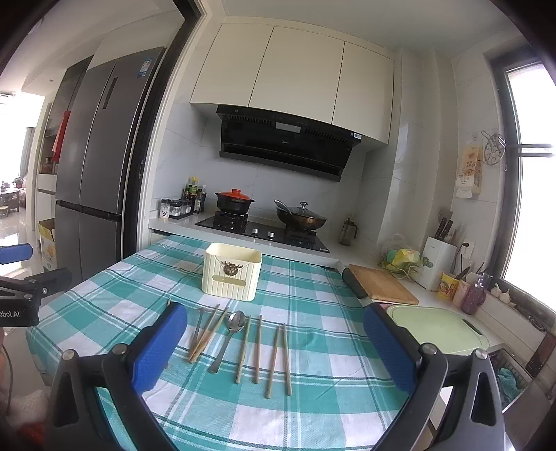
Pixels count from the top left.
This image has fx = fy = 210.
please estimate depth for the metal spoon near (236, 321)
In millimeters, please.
479 mm
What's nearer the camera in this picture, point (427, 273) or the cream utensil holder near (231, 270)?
the cream utensil holder near (231, 270)
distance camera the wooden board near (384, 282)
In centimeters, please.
76.7 cm
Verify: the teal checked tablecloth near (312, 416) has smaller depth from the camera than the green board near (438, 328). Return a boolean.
true
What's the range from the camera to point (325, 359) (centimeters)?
41.5 cm
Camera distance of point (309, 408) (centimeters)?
27.9 cm
